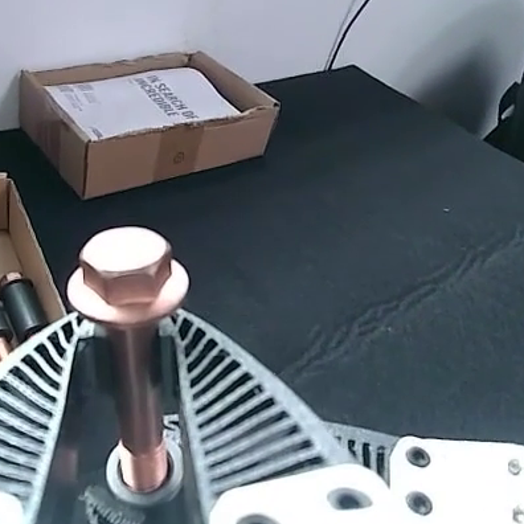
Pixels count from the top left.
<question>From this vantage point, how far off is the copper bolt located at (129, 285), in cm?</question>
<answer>10.8</answer>
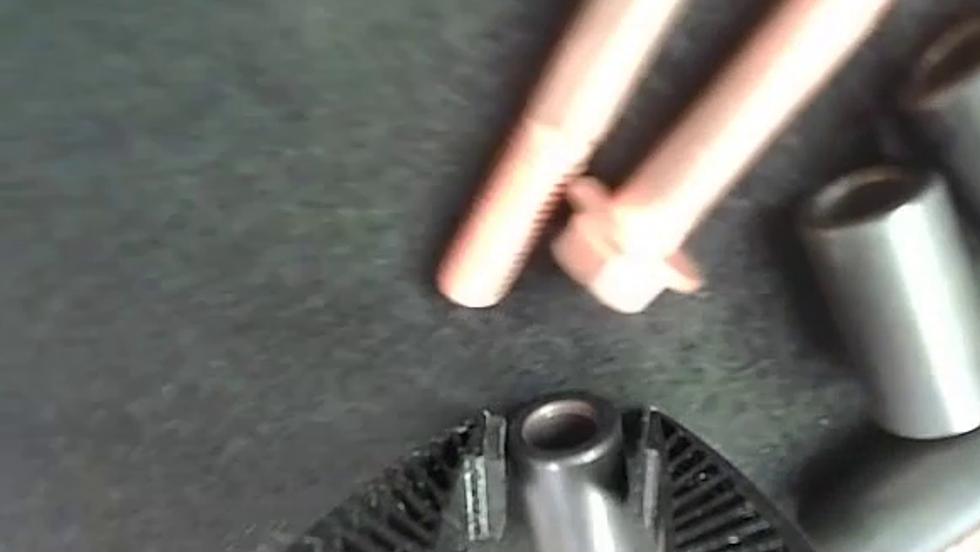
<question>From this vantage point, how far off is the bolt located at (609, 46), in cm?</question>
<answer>9.8</answer>
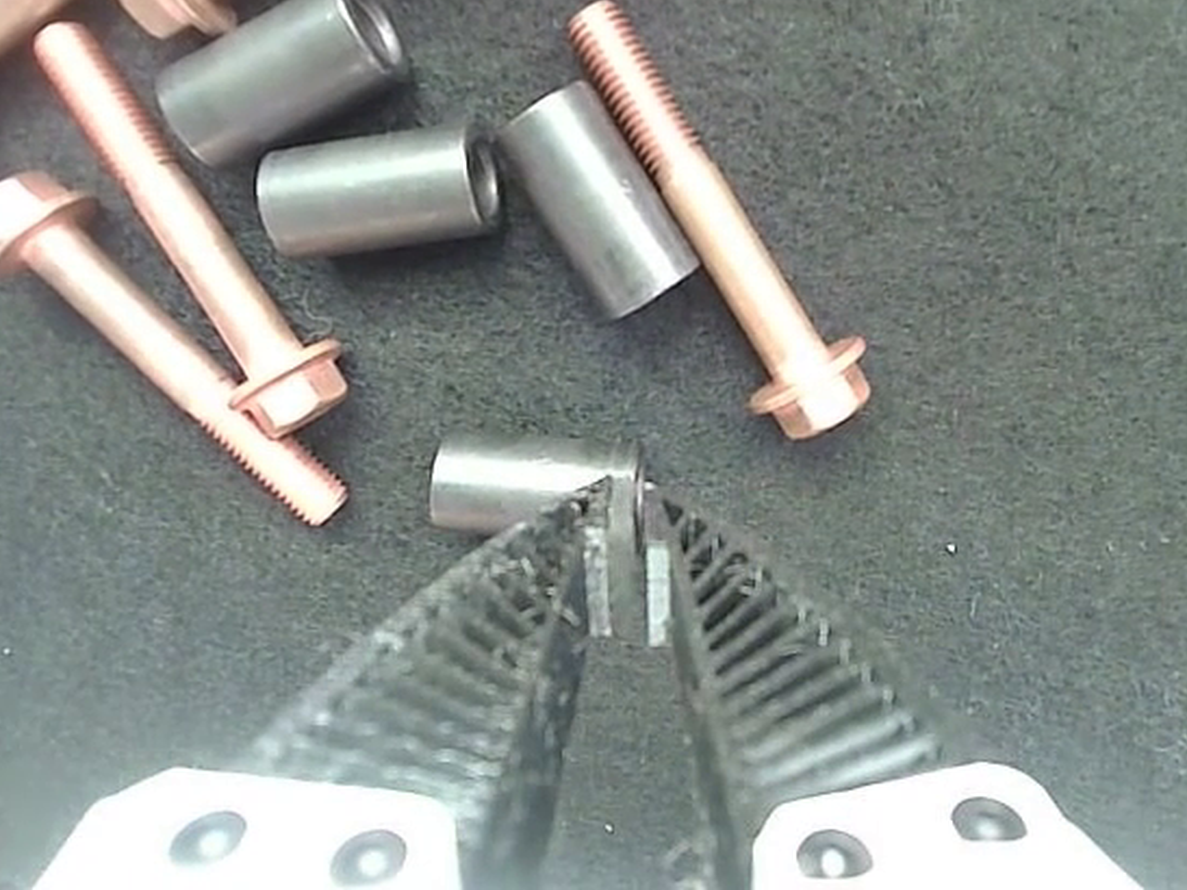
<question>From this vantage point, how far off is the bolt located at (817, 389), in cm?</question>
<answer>15.5</answer>
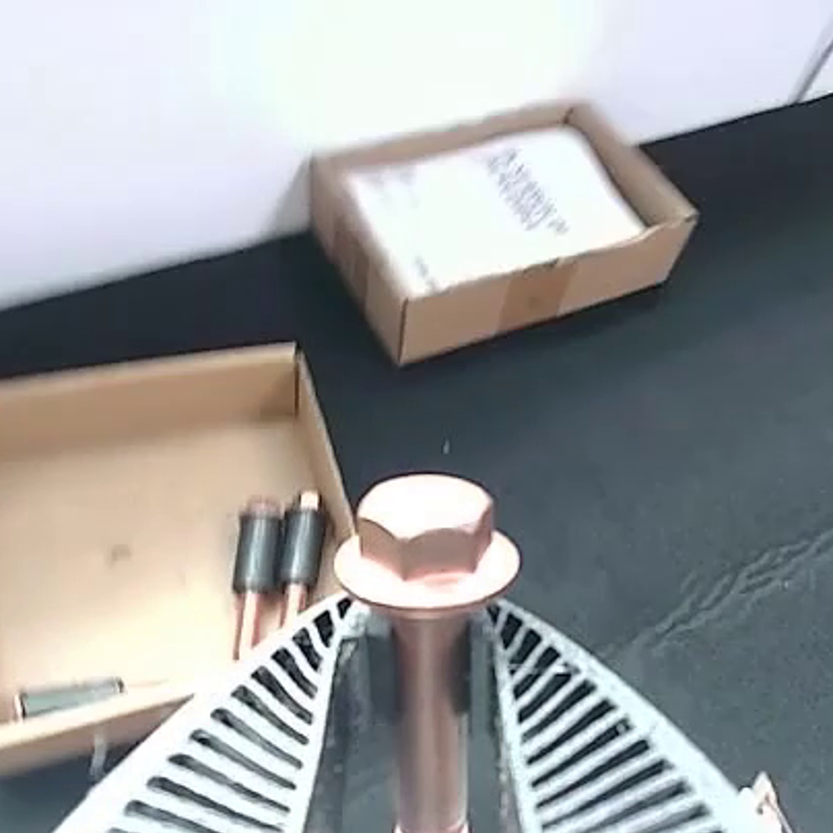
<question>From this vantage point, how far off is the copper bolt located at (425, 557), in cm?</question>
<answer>11.7</answer>
